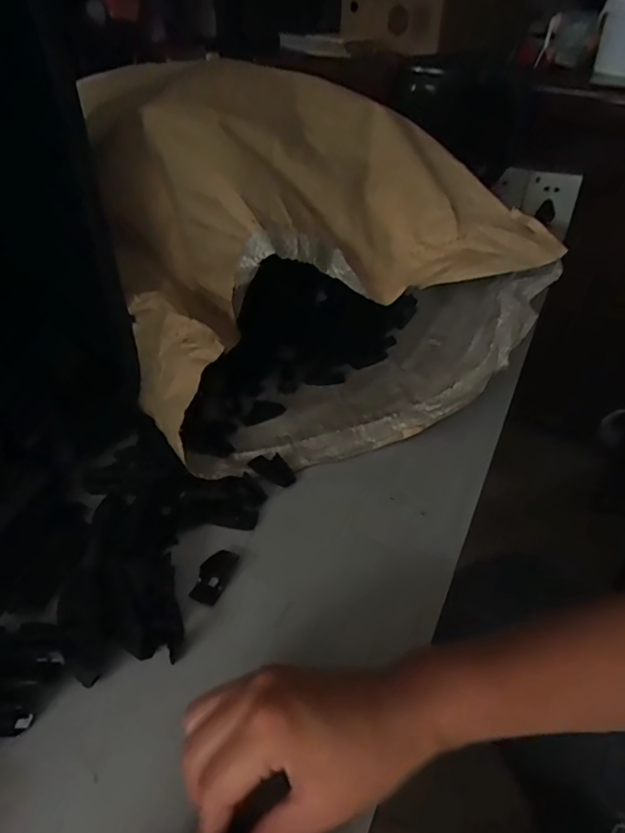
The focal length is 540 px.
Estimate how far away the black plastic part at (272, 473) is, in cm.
45.3
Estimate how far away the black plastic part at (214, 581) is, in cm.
37.6
